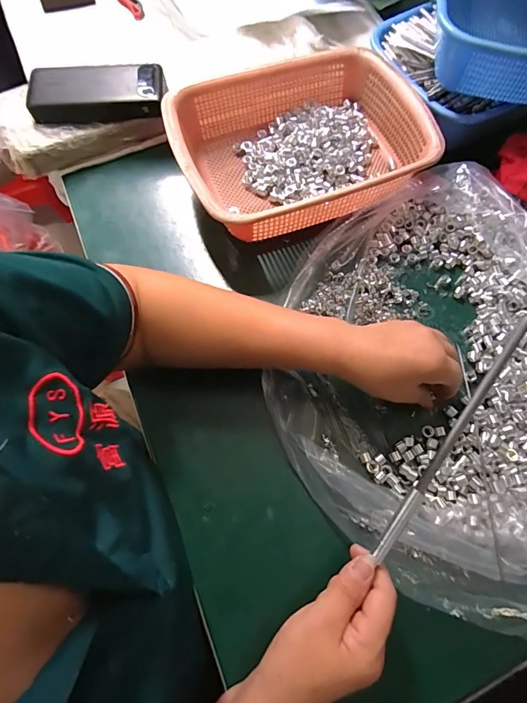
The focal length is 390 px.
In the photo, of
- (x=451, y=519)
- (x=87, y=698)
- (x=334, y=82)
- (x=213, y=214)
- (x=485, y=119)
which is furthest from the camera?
(x=334, y=82)

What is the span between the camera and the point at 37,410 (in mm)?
231

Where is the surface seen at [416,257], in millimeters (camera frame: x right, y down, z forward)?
(189, -115, 455)

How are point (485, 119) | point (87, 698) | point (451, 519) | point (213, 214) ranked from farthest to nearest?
point (485, 119) > point (213, 214) > point (451, 519) > point (87, 698)

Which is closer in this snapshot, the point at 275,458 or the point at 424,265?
the point at 275,458

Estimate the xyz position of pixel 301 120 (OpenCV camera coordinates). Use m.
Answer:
(0.055, -0.309, 0.512)

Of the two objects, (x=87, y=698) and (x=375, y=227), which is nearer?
(x=87, y=698)

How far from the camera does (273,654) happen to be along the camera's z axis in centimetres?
28.5

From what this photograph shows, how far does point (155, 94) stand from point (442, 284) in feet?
1.34

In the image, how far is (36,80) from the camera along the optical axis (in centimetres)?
48.4

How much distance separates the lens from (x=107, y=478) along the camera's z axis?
9.67 inches

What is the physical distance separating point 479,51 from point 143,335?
1.461 feet

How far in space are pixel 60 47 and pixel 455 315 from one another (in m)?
0.74

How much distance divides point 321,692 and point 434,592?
0.12 metres

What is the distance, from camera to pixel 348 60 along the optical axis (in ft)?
1.60

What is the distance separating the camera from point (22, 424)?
222 millimetres

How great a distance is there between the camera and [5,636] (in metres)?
0.18

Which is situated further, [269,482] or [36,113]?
[36,113]

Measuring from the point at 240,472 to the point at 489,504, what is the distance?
0.774ft

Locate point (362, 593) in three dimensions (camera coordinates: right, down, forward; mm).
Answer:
(76, 180, 291)

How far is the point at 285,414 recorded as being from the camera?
0.39m

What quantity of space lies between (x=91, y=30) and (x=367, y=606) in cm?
85.5

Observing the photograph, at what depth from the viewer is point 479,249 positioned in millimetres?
438
